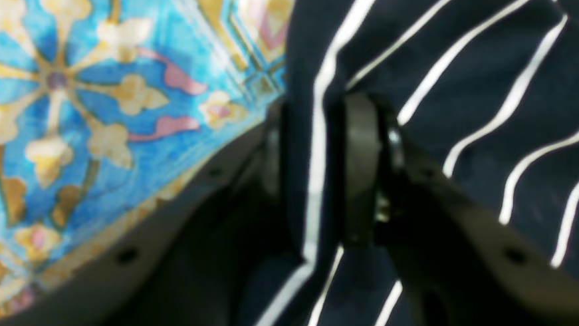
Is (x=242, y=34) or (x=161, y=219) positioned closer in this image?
(x=161, y=219)

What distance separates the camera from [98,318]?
0.054 metres

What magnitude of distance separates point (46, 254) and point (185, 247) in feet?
0.287

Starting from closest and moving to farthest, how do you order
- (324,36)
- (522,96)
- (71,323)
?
(71,323), (324,36), (522,96)

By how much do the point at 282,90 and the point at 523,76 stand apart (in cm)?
9.5

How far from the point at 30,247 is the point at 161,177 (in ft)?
0.155

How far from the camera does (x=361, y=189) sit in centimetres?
9.1

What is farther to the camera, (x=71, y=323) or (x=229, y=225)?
(x=229, y=225)

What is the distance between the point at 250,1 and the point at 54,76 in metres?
0.064

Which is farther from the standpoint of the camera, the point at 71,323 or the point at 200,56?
the point at 200,56

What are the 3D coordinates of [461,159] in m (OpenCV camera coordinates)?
(0.069, -0.001, 0.137)

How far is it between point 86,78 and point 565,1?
176mm

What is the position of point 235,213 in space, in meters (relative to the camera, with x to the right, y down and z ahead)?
(-0.012, 0.011, 0.087)

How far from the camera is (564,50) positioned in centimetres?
12.8

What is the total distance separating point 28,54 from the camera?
0.114 m

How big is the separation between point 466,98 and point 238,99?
85 millimetres

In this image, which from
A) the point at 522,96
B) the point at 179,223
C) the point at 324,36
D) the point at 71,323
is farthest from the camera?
the point at 522,96

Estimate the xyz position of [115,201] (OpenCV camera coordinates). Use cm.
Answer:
(-5.8, 1.3, 13.0)

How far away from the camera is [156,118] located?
0.409ft

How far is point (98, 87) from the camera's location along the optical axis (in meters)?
0.119

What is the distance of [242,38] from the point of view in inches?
4.77

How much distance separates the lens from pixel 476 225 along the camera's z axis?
2.61 inches

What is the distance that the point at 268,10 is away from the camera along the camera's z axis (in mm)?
119
